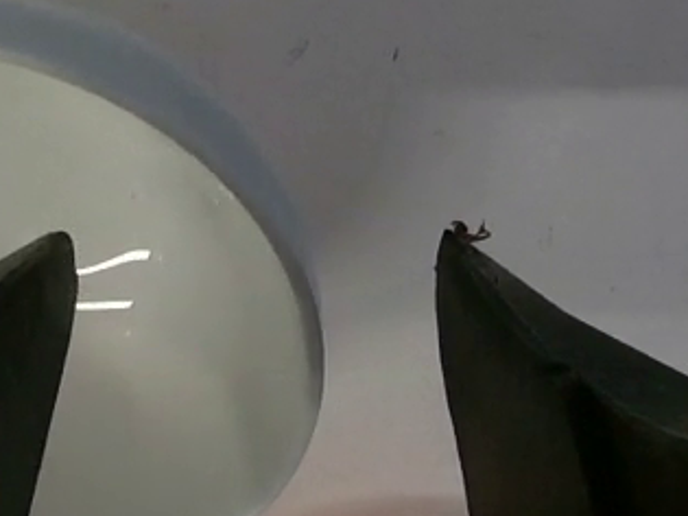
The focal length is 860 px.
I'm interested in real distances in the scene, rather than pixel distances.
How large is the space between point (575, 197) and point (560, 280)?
0.078 feet

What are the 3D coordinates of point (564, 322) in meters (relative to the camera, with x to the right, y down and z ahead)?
(0.027, 0.008, 0.108)

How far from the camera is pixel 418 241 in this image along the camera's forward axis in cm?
20.4

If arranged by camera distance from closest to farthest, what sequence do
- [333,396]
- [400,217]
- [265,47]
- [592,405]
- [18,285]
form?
[592,405]
[18,285]
[265,47]
[400,217]
[333,396]

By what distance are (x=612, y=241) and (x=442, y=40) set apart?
0.222 feet

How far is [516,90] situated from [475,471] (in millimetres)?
91

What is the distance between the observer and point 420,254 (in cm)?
20.6

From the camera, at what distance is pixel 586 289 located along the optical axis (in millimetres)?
216

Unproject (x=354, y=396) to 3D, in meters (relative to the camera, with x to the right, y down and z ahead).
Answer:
(0.003, 0.036, 0.233)

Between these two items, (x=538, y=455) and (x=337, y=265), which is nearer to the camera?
(x=538, y=455)

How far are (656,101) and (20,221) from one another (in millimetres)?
139

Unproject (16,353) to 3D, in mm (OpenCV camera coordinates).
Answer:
(-45, 13, 117)

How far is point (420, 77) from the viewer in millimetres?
179

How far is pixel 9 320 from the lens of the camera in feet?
0.37

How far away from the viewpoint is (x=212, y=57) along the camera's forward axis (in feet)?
0.57

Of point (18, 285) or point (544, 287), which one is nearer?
point (18, 285)

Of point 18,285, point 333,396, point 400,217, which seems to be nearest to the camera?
point 18,285

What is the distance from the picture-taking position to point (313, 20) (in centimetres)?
17.0

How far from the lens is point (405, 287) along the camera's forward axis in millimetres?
212

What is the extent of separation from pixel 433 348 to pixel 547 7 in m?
0.09

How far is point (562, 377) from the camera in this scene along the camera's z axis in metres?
0.09

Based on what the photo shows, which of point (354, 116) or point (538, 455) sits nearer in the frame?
point (538, 455)

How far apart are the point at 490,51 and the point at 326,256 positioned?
0.06 meters
